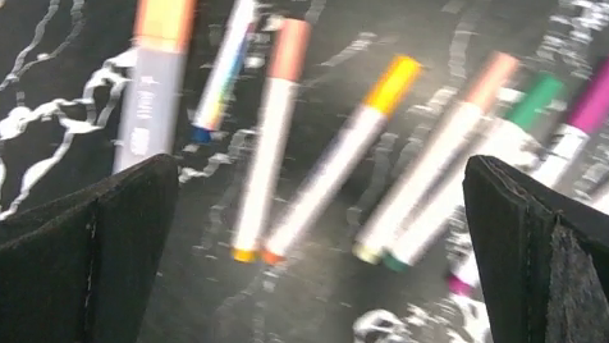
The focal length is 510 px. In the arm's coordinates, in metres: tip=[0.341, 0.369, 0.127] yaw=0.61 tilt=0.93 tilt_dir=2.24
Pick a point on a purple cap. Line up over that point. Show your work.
Purple cap: at (607, 88)
Going straight down, the gripper lands at: (341, 151)
Error right in the image: about 0.128 m
Error up in the image: about 0.030 m
Image right, in the arm's axes = (cos(yaw), sin(yaw)) = (cos(0.61), sin(0.61)) = (0.820, 0.573)
Image up, in the arm's axes = (-sin(yaw), cos(yaw)) = (-0.573, 0.820)
Move = error right * image right + error up * image up = 0.128 * (0.820, 0.573) + 0.030 * (-0.573, 0.820) = (0.088, 0.098) m
Target = tip + move = (0.341, 0.369) + (0.088, 0.098) = (0.429, 0.467) m
Distance to move = sqrt(0.088^2 + 0.098^2) = 0.132 m
Lined up already (within 0.02 m)? 0.132 >= 0.02, so no
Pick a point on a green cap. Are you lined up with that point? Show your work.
Green cap: at (546, 86)
Going straight down, the gripper lands at: (341, 151)
Error right in the image: about 0.100 m
Error up in the image: about 0.031 m
Image right, in the arm's axes = (cos(yaw), sin(yaw)) = (cos(0.61), sin(0.61)) = (0.820, 0.573)
Image up, in the arm's axes = (-sin(yaw), cos(yaw)) = (-0.573, 0.820)
Move = error right * image right + error up * image up = 0.100 * (0.820, 0.573) + 0.031 * (-0.573, 0.820) = (0.064, 0.083) m
Target = tip + move = (0.341, 0.369) + (0.064, 0.083) = (0.405, 0.452) m
Distance to move = sqrt(0.064^2 + 0.083^2) = 0.105 m
Lined up (within 0.02 m)? 0.105 >= 0.02, so no
